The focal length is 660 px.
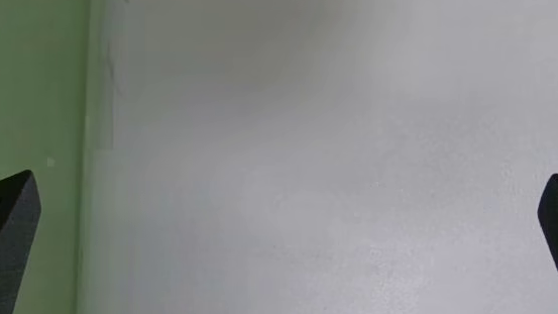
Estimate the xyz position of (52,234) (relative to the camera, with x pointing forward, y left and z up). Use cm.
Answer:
(23.2, 8.2, -2.8)

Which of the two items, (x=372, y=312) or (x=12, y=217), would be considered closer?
(x=12, y=217)

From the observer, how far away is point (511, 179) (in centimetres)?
24.3

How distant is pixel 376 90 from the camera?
23.6 cm

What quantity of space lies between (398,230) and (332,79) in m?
0.059

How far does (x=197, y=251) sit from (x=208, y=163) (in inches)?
1.29

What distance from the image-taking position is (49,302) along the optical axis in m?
0.234

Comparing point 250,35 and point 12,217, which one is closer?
point 12,217

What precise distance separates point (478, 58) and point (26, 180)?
6.68 inches

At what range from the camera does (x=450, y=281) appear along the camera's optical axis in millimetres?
245

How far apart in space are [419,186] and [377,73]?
4.3 cm

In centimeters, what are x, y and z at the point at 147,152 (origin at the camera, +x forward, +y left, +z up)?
(23.2, 4.7, 0.1)

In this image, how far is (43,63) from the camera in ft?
0.740

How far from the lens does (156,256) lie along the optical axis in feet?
0.773

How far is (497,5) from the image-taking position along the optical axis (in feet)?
0.775

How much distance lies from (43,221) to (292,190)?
90 millimetres

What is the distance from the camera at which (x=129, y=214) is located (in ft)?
0.766

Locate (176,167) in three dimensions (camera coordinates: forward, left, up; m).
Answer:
(0.233, 0.037, -0.004)

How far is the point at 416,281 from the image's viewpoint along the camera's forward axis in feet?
0.800

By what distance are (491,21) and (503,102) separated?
28 mm

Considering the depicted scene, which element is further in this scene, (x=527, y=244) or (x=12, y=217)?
(x=527, y=244)
